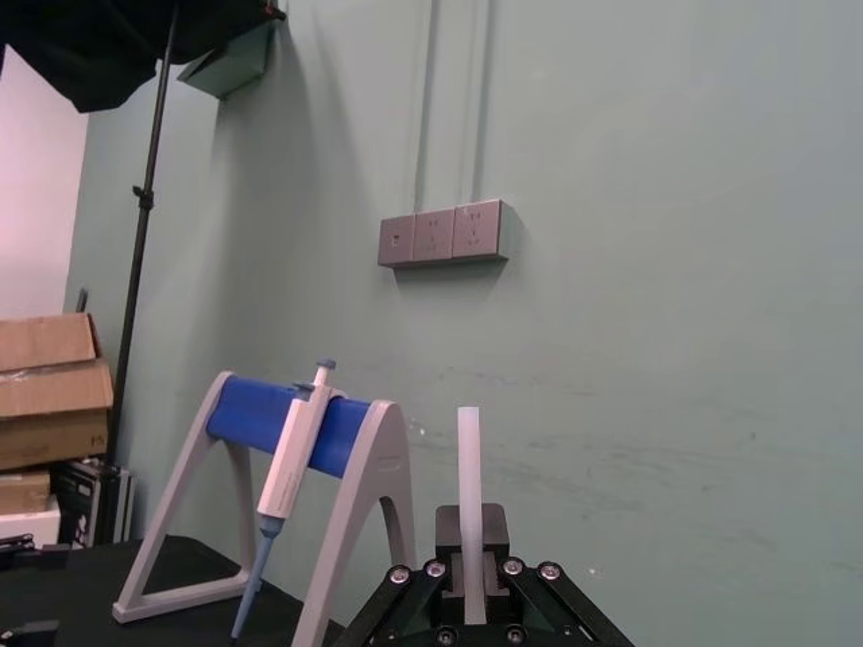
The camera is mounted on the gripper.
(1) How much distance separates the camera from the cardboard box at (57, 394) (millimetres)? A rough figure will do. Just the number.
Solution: 1605
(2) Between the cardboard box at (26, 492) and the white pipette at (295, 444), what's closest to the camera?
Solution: white pipette
